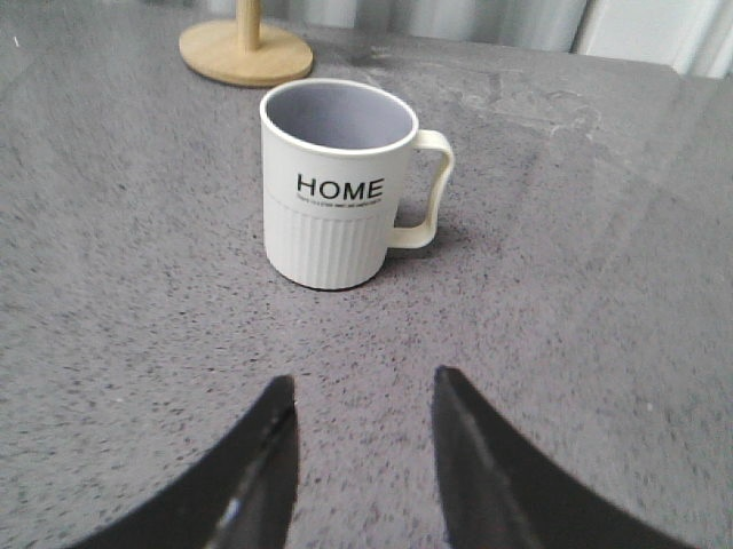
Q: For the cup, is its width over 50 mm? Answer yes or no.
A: Yes
